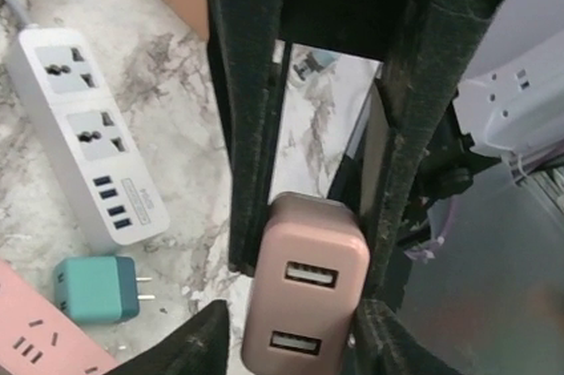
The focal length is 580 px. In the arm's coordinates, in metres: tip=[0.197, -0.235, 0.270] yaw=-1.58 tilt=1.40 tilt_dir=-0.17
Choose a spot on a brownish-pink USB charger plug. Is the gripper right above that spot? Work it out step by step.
Brownish-pink USB charger plug: pixel (311, 266)
Spot straight below the gripper: (291, 311)
Gap right in the picture: about -0.005 m, after correcting for the viewing angle (in raw pixels, the point is right of the landing spot)
Gap up in the picture: about 0.006 m
Picture right, in the arm's axes = (cos(yaw), sin(yaw)) = (cos(-1.58), sin(-1.58)) = (-0.009, -1.000)
Picture up, in the arm's axes = (-sin(yaw), cos(yaw)) = (1.000, -0.009)
Move = gap right * picture right + gap up * picture up = -0.005 * (-0.009, -1.000) + 0.006 * (1.000, -0.009) = (0.006, 0.005) m
New position = tip + move = (0.197, -0.235) + (0.006, 0.005) = (0.203, -0.230) m
Distance to move = sqrt(0.006^2 + 0.005^2) = 0.008 m
Lined up (within 0.02 m)? 0.008 < 0.02, so yes
